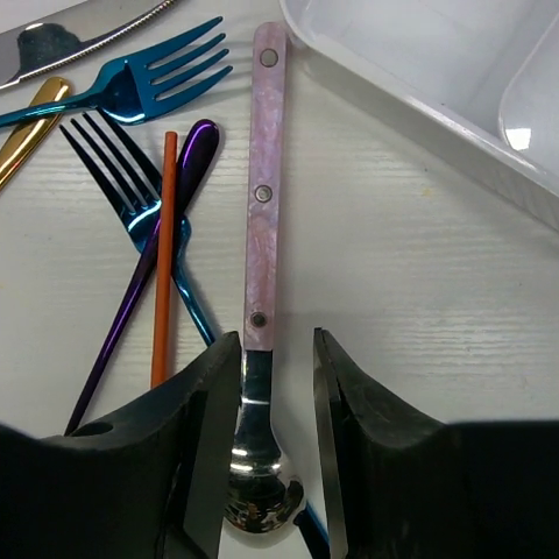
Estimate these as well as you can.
Estimate how far from the lens the pinkish riveted handle located at (270, 37) is.
a: 16 cm
b: 31 cm
Answer: a
Is the gripper lined up with the pinkish riveted handle located at (270, 37) to within 3 cm?
a: Yes
b: No
Answer: b
Relative to my gripper, is the white tray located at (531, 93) on the left or the right?
a: right
b: left
Answer: a
In gripper-forward terms, how far away is the gold fork located at (27, 136) from the tips?
a: 13 cm
b: 7 cm
c: 2 cm
d: 4 cm
Answer: b
fingertips to the blue fork located at (128, 87) under 6 cm?
a: No
b: Yes
Answer: a
how far sideways is the gold fork located at (27, 136) from the tool tip
a: 10 cm left
b: 10 cm right
Answer: a
Going 10 cm along the direction the fingers point: short of the white tray still?
a: Yes
b: No
Answer: b
